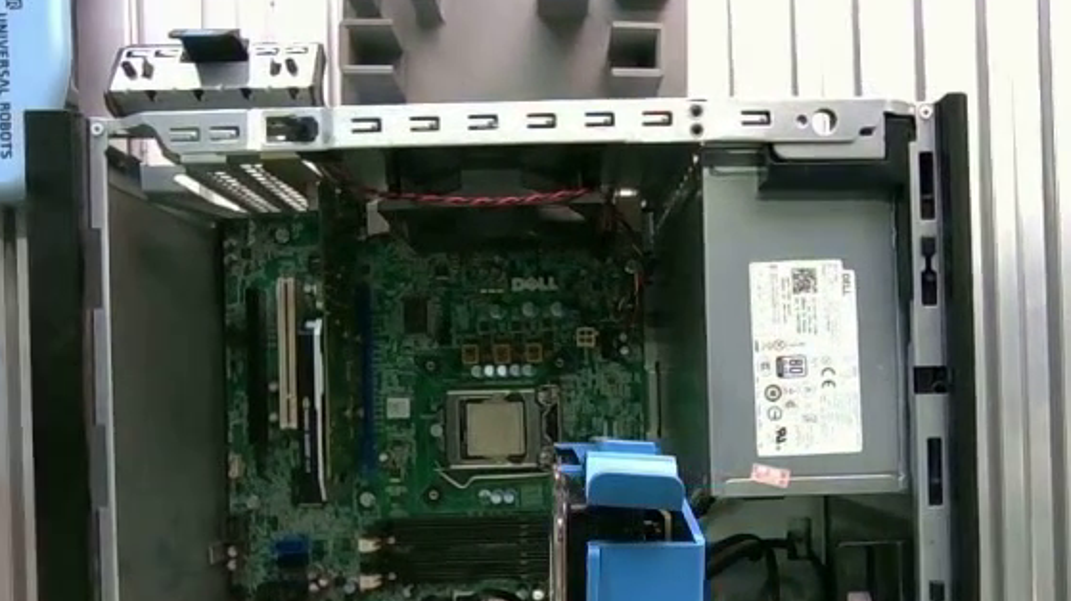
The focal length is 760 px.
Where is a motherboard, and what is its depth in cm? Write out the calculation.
Location: (409, 376)
Edges: (229, 423), (645, 420)
Apparent span = sqrt((645 - 229)^2 + (423 - 420)^2) = 416 px
Actual span ≈ 24.0 cm
Depth = focal length * actual span / apparent span = 760 * 24.0 / 416 = 43.8 cm
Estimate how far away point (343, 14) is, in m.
0.442
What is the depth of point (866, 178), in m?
0.297
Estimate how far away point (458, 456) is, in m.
0.434
